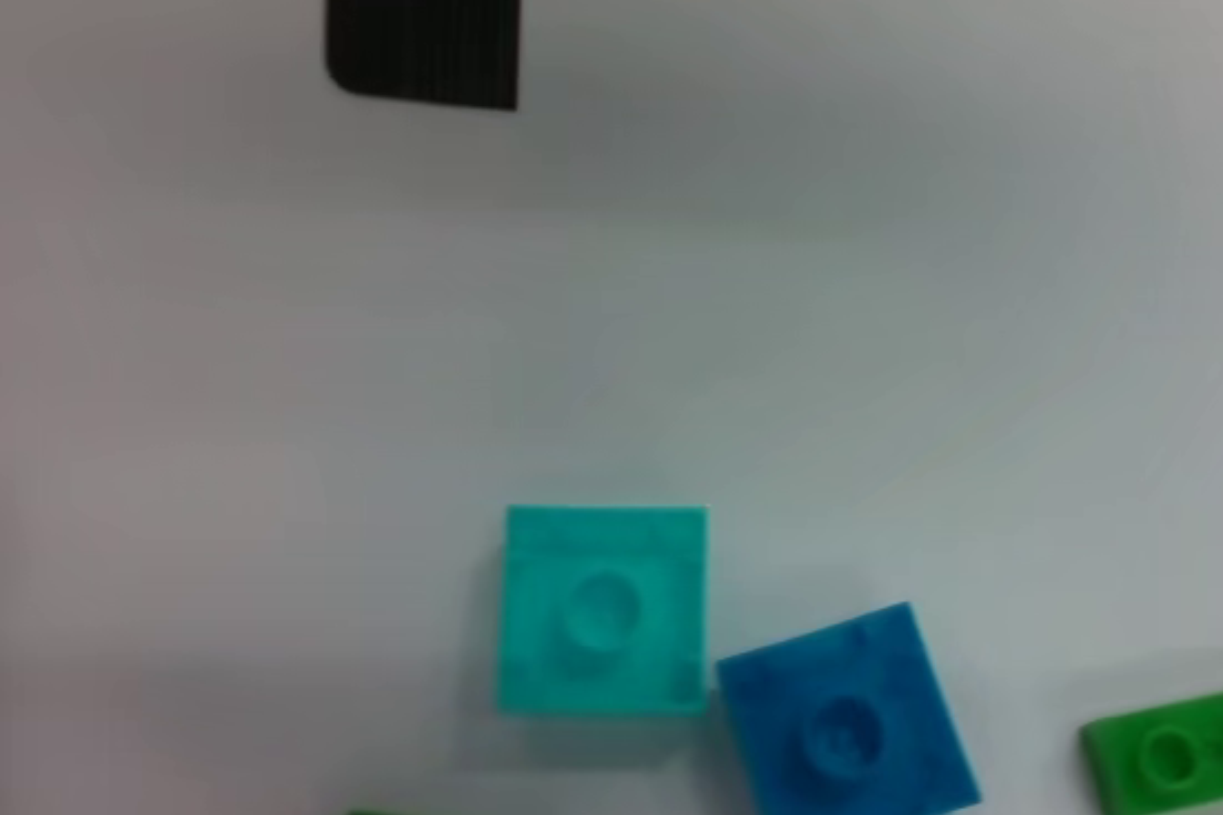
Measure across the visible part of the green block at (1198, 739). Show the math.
True size ≈ 1.5 cm
Opposite edges: (1190, 701), (1212, 801)
Size in the image = √((1212 - 1190)² + (801 - 701)²) = 102 px
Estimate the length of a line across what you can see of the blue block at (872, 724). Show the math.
True size ≈ 3.1 cm
Opposite edges: (747, 766), (945, 700)
Size in the image = √((945 - 747)² + (766 - 700)²) = 209 px
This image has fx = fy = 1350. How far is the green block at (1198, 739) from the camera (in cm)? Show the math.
Distance from the camera = focal length · true size / size in the image = 1350 · 1.5 / 102 = 19.9 cm
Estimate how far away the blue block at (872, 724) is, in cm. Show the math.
Distance from the camera = focal length · true size / size in the image = 1350 · 3.1 / 209 = 20.0 cm
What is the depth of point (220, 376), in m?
0.227
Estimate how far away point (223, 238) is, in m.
0.235
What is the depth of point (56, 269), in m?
0.233
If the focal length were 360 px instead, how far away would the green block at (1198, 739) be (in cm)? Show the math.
Distance from the camera = focal length · true size / size in the image = 360 · 1.5 / 102 = 5.3 cm
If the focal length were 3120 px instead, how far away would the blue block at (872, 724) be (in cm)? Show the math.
Distance from the camera = focal length · true size / size in the image = 3120 · 3.1 / 209 = 46.3 cm
